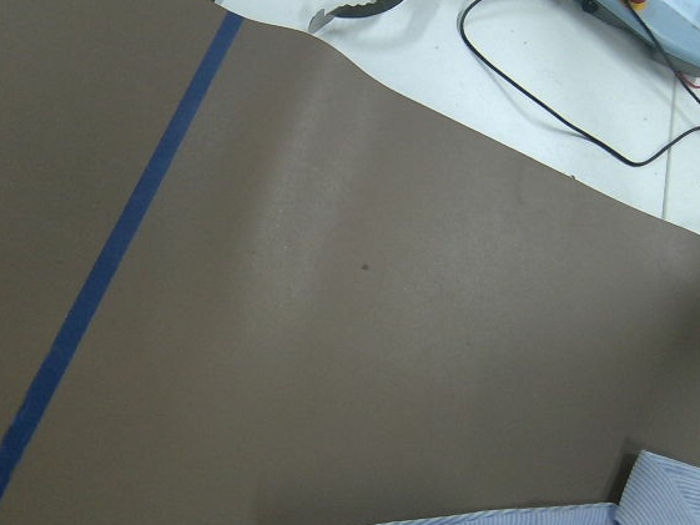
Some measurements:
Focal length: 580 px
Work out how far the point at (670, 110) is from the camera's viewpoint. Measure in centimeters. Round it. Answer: 60 cm
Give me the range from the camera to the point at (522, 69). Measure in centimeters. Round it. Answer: 55 cm
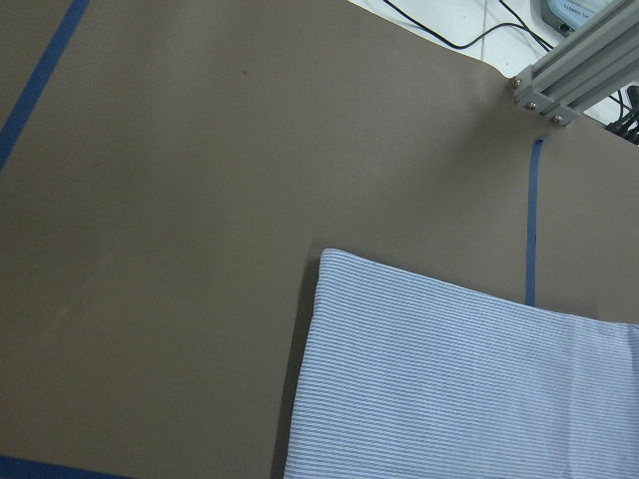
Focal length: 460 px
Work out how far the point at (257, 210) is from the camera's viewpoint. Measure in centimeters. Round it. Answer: 32 cm
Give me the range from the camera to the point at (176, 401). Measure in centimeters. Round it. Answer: 27 cm
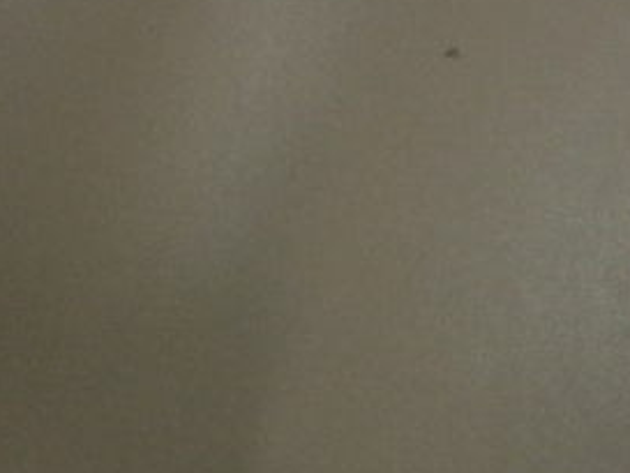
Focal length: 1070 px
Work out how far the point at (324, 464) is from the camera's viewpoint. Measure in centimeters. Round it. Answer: 23 cm
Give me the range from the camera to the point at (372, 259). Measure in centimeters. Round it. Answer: 25 cm
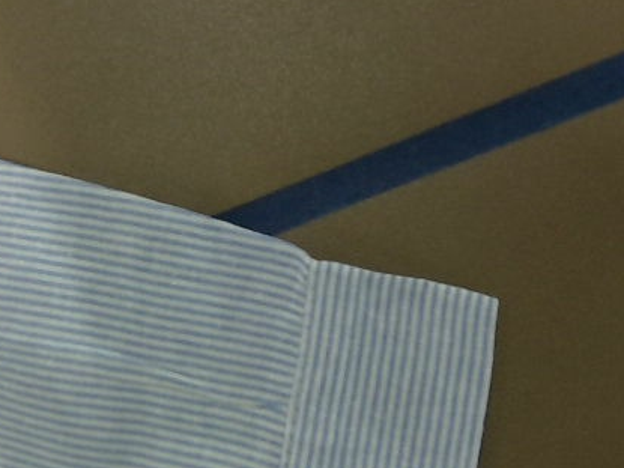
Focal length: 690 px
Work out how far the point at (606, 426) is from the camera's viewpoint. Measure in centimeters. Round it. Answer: 16 cm
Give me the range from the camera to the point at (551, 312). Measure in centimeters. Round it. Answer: 16 cm
